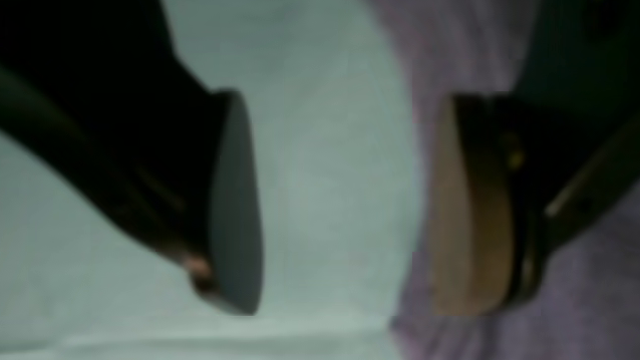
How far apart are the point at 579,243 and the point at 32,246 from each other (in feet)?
0.793

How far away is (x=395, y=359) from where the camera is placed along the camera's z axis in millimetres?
192

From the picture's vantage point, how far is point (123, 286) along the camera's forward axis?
24.1cm

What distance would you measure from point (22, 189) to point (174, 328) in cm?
10.0

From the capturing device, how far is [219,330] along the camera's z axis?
22.2cm

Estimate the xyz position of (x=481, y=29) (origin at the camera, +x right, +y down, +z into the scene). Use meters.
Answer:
(0.048, -0.045, 0.161)

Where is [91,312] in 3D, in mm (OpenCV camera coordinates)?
(-108, 63, 252)

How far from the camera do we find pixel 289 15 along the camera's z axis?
19.3cm

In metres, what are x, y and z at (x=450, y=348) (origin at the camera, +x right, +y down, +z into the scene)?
(0.046, 0.060, 0.181)

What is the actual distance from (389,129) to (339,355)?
90 millimetres

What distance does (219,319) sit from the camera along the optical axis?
22.2cm

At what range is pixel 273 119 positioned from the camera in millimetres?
201

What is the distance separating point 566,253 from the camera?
161 mm

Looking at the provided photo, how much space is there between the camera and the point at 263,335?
214 millimetres

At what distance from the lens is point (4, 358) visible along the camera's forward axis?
11.08 inches

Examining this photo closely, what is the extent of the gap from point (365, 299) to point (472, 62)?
91mm

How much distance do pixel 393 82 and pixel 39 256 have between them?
192 millimetres
